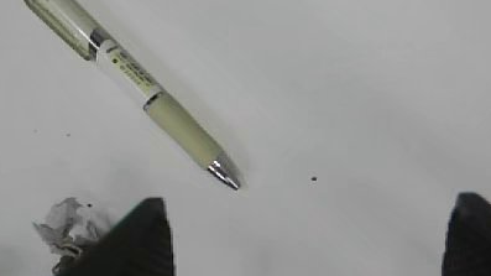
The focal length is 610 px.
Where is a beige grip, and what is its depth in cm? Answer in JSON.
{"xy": [166, 112], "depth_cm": 26.6}
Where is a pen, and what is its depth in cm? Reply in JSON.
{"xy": [51, 3], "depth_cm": 27.1}
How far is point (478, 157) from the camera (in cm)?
27.0
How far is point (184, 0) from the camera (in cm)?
28.0
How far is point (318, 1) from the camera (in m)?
0.278
